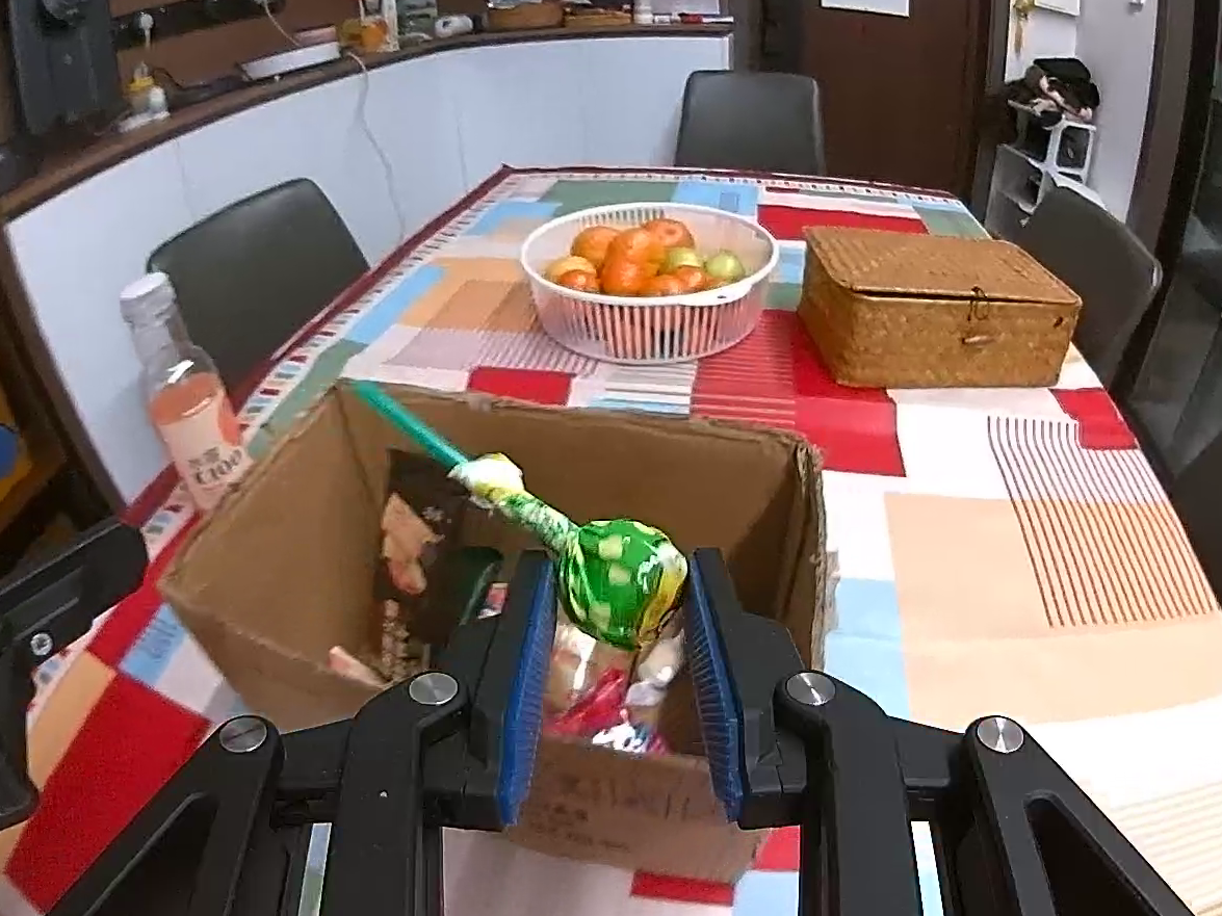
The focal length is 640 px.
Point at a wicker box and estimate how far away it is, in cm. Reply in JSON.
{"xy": [895, 310], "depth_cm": 49.3}
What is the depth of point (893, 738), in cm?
6.5
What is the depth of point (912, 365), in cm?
52.0
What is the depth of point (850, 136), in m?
2.19
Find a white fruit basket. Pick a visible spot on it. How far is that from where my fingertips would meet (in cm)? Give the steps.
Where the fingertips would meet: at (624, 571), depth ≈ 12.9 cm
White fruit basket: at (612, 329), depth ≈ 55.6 cm
Forward = object depth - fingertip depth = 55.6 - 12.9 = 42.7 cm
Right of the fingertips ≈ -0.7 cm
Down from the fingertips ≈ -9.4 cm
Straight-line distance = sqrt(forward^2 + right^2 + down^2) = sqrt(42.7^2 + (-0.7)^2 + (-9.4)^2) = 43.7 cm
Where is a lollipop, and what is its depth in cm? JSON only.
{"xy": [618, 568], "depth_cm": 10.6}
